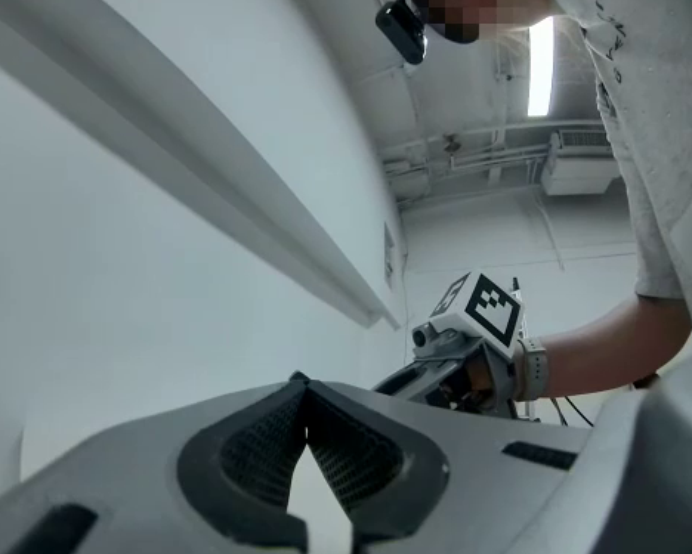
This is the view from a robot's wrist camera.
**Question:** Tell me the distance from the camera to the point at (410, 151). Measure in m. Reply in plain English.
**Answer:** About 2.43 meters from the camera.

**Question:** Identify whichever of the point at (463, 201) and the point at (286, 213) lies farther from the camera. Reply in plain English.
**Answer:** Probably the point at (463, 201).

**Question:** What's the difference between how far the point at (374, 248) is and how far the point at (300, 293) is from the camera, in m? Reply in plain English.
**Answer:** It's 0.64 meters deeper.

**Question:** Which is nearer in depth, the point at (176, 229) or the point at (327, 331)? Reply in plain English.
**Answer:** the point at (176, 229)

